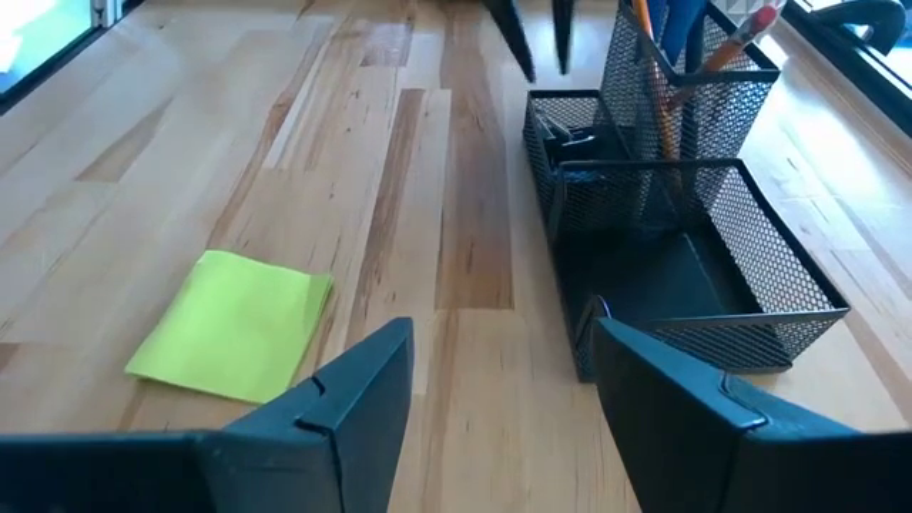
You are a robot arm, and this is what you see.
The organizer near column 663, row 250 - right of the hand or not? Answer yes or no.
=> yes
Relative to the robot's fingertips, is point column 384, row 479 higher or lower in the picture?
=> lower
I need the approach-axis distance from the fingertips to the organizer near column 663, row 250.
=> approximately 6.5 inches
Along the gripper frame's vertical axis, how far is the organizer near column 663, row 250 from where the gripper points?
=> down: 1.5 inches
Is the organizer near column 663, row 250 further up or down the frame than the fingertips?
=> up
